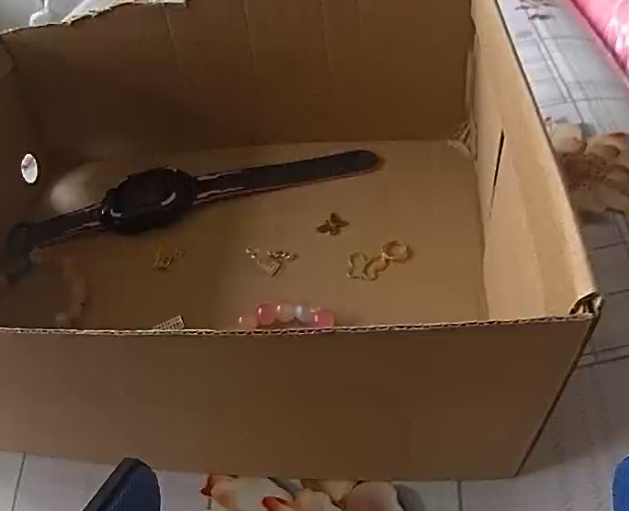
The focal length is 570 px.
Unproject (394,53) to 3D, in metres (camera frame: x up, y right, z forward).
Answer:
(0.114, 0.042, 0.302)

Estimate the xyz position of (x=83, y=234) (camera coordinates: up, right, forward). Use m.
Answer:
(0.015, -0.143, 0.328)

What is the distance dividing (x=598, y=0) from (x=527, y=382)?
18.44 inches

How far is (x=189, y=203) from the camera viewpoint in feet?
1.057

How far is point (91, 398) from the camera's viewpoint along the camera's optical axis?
16.8 cm

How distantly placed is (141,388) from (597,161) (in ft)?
0.881

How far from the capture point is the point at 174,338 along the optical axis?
13.3cm

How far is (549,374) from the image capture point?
13.5 centimetres

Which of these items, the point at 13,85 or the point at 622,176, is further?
the point at 13,85

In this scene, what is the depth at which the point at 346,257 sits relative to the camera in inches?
11.28

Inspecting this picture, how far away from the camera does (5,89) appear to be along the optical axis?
320 millimetres

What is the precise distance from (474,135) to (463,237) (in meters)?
0.071

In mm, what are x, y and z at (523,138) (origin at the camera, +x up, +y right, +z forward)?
(39, 67, 172)

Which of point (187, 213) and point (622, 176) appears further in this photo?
point (187, 213)

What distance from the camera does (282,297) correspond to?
0.275 meters

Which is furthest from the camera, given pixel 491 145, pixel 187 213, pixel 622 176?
pixel 187 213

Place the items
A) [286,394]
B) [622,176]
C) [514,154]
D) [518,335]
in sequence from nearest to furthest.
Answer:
[518,335] → [286,394] → [514,154] → [622,176]

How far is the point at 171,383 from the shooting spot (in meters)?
0.152

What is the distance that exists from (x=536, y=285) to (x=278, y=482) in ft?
0.421

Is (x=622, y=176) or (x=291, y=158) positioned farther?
(x=291, y=158)

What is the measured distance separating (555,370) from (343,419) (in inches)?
2.50

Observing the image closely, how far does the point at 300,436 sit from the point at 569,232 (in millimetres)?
103

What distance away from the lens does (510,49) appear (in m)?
0.191
